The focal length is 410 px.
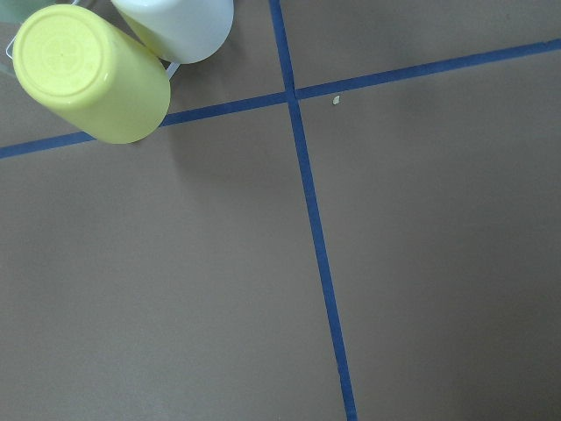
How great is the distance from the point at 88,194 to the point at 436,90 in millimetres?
332

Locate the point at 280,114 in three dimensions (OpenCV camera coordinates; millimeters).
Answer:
(0, -90, 372)

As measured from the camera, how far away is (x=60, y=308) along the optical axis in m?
0.381

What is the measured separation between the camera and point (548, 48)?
0.366 meters

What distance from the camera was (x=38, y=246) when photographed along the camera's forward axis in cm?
37.8

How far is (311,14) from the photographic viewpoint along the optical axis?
367mm

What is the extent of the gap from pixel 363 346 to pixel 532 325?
15.8 centimetres

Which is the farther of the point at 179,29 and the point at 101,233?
the point at 101,233

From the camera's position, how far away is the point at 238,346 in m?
0.381

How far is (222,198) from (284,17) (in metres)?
0.173

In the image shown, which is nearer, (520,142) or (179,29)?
(179,29)

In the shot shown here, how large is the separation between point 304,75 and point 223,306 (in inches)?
8.84

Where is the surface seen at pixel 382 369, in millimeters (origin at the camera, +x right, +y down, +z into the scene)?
(95, 146, 381)

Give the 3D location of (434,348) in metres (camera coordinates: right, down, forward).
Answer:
(0.143, 0.126, 0.380)

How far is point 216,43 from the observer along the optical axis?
0.287m

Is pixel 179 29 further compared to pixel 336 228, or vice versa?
pixel 336 228

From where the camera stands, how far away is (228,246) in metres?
0.377

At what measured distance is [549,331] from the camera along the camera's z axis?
378mm

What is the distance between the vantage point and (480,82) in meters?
0.368

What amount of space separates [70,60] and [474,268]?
1.170 feet

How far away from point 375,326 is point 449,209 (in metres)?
0.128
